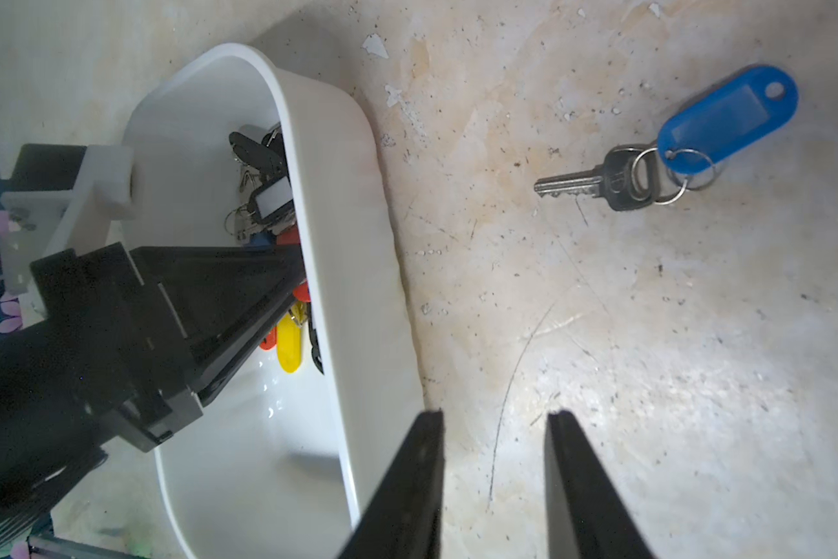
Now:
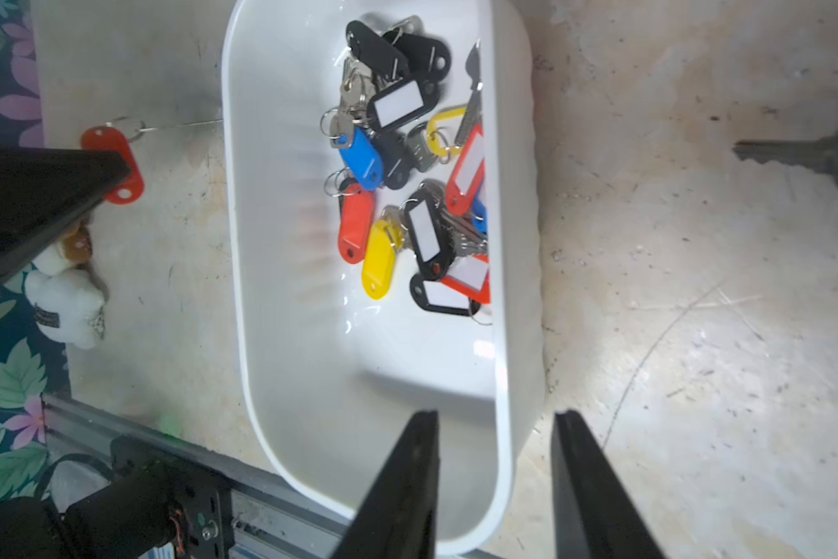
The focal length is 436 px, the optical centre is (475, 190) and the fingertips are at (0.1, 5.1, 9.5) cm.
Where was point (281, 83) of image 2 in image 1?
[185, 191]
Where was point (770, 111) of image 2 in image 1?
[554, 151]
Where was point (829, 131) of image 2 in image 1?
[600, 160]
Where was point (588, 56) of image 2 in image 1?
[419, 128]
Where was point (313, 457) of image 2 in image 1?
[249, 554]
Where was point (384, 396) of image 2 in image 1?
[308, 473]
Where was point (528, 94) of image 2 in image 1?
[373, 168]
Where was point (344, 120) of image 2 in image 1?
[244, 218]
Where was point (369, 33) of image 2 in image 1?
[247, 141]
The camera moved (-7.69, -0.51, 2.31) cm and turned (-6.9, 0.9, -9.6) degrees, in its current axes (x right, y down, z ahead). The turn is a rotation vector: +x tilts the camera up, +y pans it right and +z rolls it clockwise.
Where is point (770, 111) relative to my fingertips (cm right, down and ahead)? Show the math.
Match in image 1: (554, 151)
Lens distortion: small
With the camera's turn undone = (554, 151) rotated by (6.9, -0.9, 9.6) degrees = (558, 111)
Shift in x = 558 - 770 = -212 px
Pixels from centre = 558 - 475 = 83 px
Depth = (focal length * move right - pixels from centre * move ahead) / shift = (436 * (-7.69) - 83 * 2.31) / (-212) = (-3352.84 - 191.73) / (-212) = -3544.57 / (-212) = 16.7 cm
Right of the camera ~ 11.3 cm
Down from the camera ~ -2.8 cm
From the fingertips = (right, down, depth) - fingertips = (11.3, -2.8, 16.7) - (0.1, 5.1, 9.5) = (11.2, -7.9, 7.2) cm
Between the fingers? no
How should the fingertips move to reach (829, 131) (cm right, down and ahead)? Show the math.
Match in image 1: (600, 160)
Lens distortion: small
With the camera's turn undone = (600, 160) rotated by (6.9, -0.9, 9.6) degrees = (602, 128)
Shift in x = 602 - 829 = -227 px
Pixels from centre = 602 - 475 = 127 px
Depth = (focal length * move right - pixels from centre * move ahead) / shift = (436 * (-7.69) - 127 * 2.31) / (-227) = (-3352.84 - 293.37) / (-227) = -3646.21 / (-227) = 16.1 cm
Right of the camera ~ 13.1 cm
Down from the camera ~ -2.0 cm
From the fingertips = (right, down, depth) - fingertips = (13.1, -2.0, 16.1) - (0.1, 5.1, 9.5) = (13.0, -7.1, 6.6) cm
Between the fingers? no
